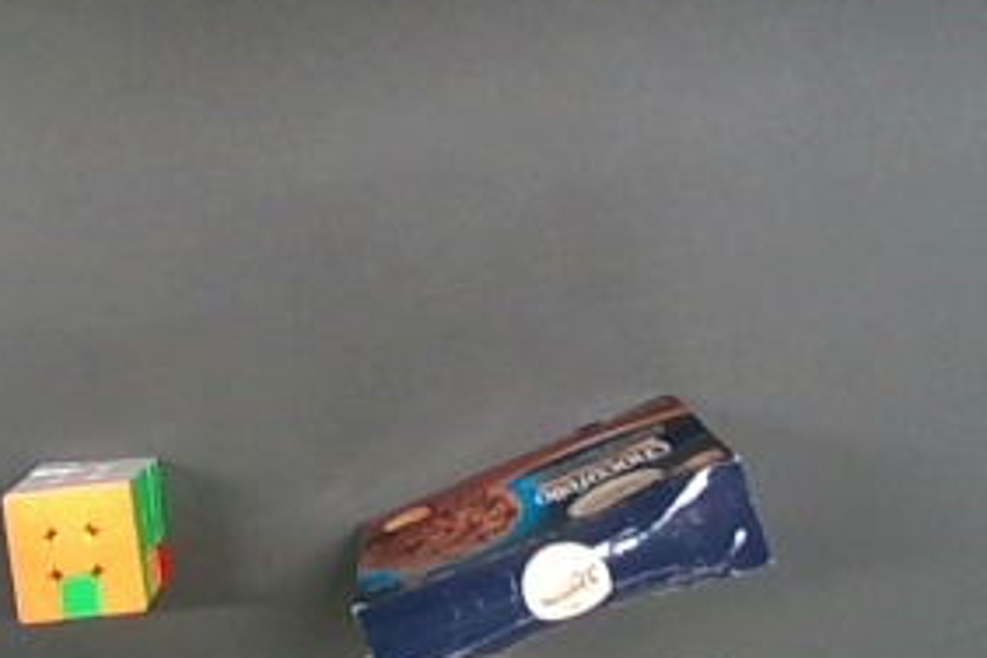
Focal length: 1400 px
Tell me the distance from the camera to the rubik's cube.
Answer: Around 56.9 centimeters.
